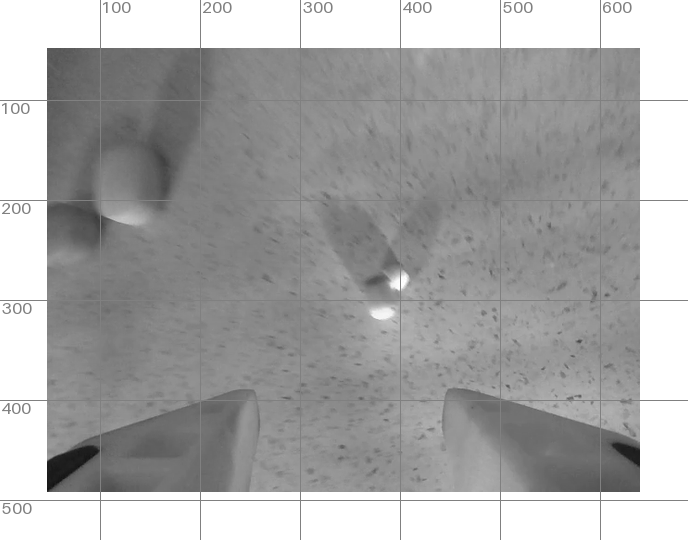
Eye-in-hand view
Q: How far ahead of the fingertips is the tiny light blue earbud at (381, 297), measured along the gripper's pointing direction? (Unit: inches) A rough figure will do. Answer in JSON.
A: {"estimate_in": 3}
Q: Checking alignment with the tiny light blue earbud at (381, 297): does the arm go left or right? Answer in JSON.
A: {"estimate": "right"}
